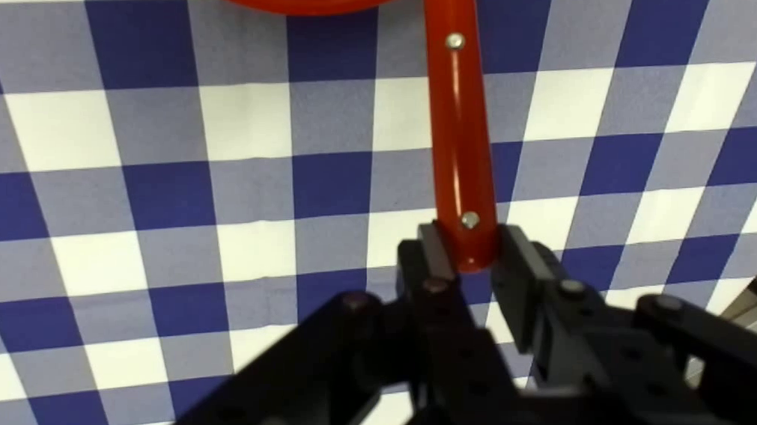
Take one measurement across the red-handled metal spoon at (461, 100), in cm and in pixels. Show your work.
Actual size ≈ 1.6 cm
Edges: (430, 104), (484, 98)
Size in pixels = √((484 - 430)² + (104 - 98)²) = 54 px
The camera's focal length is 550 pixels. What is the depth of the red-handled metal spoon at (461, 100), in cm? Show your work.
Distance = focal length × actual size / size in pixels = 550 × 1.6 / 54 = 16.3 cm
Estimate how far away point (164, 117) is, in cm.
27.0
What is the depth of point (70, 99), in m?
0.26
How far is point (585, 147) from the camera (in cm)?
31.8
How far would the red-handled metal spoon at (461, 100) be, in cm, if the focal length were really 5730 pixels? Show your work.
Distance = focal length × actual size / size in pixels = 5730 × 1.6 / 54 = 169.8 cm
